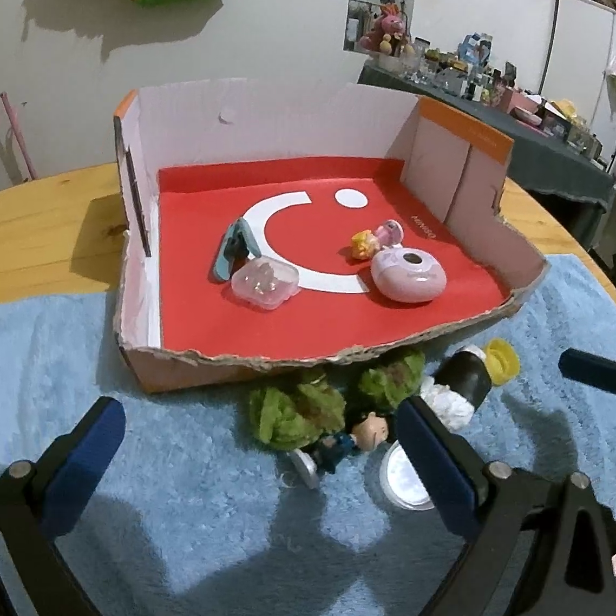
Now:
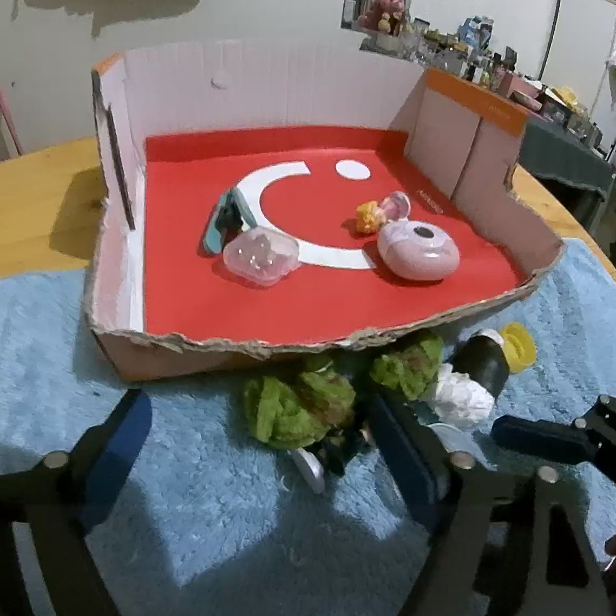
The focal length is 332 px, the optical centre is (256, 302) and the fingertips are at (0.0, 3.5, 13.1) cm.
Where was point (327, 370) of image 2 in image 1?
[320, 382]
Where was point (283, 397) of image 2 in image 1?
[282, 404]
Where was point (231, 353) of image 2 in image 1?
[238, 366]
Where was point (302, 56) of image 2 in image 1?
[303, 91]
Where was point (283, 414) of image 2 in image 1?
[282, 419]
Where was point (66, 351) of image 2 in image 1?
[90, 365]
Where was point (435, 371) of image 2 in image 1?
[418, 383]
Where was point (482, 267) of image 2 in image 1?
[468, 288]
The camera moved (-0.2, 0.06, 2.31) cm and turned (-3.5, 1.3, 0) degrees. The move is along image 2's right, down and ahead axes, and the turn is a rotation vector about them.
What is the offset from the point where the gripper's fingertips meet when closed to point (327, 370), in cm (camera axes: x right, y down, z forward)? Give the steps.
Same point in image 1: (320, 382)
Lens distortion: small
With the camera's turn undone = (320, 382) rotated by (3.5, -1.3, 0) degrees = (311, 361)
Parallax in x = 311 − 327 = -16 px
Pixels from centre = 311 − 256 = 55 px
Depth = (focal length × move right − pixels from centre × move ahead) / parallax = (332 × (-0.2) − 55 × 2.31) / (-16) = (-66.4 − 127.05) / (-16) = -193.45 / (-16) = 12.1 cm
Right of the camera = (x − centre x) × depth / focal length = (327 − 256) × 12.1 / 332 = 2.6 cm
Down from the camera = (y − centre y) × depth / focal length = (370 − 302) × 12.1 / 332 = 2.5 cm
Offset = (right, down, depth) − fingertips = (2.6, 2.5, 12.1) − (0.0, 3.5, 13.1) = (2.6, -1.0, -1.0) cm
Between the fingers? maybe
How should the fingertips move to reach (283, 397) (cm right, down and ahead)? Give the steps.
Same point in image 1: (282, 404)
Lens distortion: small
With the camera's turn undone = (282, 404) rotated by (3.5, -1.3, 0) degrees = (274, 382)
Parallax in y = 382 − 397 = -15 px
Pixels from centre = 382 − 302 = 80 px
Depth = (focal length × move down − pixels from centre × move ahead) / parallax = (332 × 0.06 − 80 × 2.31) / (-15) = (19.92 − 184.8) / (-15) = -164.88 / (-15) = 11.0 cm
Right of the camera = (x − centre x) × depth / focal length = (283 − 256) × 11.0 / 332 = 0.9 cm
Down from the camera = (y − centre y) × depth / focal length = (397 − 302) × 11.0 / 332 = 3.1 cm
Offset = (right, down, depth) − fingertips = (0.9, 3.1, 11.0) − (0.0, 3.5, 13.1) = (0.9, -0.4, -2.1) cm
Between the fingers? yes
